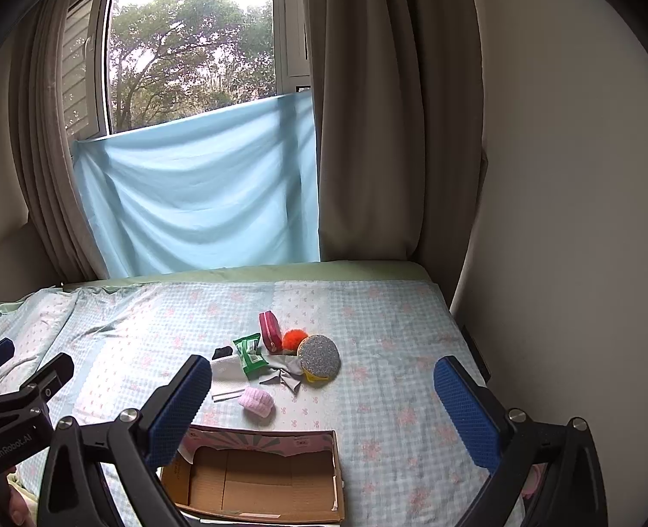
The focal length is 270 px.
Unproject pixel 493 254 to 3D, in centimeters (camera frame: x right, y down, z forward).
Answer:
(55.3, -4.1, 73.6)

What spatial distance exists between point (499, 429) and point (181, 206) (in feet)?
4.154

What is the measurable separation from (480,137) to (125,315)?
4.531ft

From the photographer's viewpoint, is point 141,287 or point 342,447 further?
point 141,287

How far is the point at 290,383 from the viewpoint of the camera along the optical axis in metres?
0.570

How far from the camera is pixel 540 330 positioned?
504 mm

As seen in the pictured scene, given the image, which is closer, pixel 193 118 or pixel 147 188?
pixel 193 118

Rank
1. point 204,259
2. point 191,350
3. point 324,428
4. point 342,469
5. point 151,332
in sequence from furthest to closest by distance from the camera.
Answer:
point 204,259 → point 151,332 → point 191,350 → point 324,428 → point 342,469

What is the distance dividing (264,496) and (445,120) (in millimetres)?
1096

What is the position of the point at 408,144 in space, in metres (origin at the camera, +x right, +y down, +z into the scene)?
(0.266, -0.379, 0.747)

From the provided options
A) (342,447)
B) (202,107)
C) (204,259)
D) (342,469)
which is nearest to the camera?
(342,469)

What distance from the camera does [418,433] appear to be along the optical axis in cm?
44.0

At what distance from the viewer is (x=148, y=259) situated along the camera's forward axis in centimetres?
119.0

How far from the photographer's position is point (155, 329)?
0.712 meters

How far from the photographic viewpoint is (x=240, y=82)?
2.718 ft

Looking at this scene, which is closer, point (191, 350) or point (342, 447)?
point (342, 447)

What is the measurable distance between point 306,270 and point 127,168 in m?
0.979

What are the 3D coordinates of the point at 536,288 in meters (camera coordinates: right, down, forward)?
(0.566, 0.052, 0.535)

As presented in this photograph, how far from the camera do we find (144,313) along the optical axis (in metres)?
0.773

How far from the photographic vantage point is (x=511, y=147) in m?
0.573

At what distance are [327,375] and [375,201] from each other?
57.2 centimetres

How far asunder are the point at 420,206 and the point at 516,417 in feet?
2.929

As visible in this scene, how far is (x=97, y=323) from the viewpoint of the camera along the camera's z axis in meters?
0.718
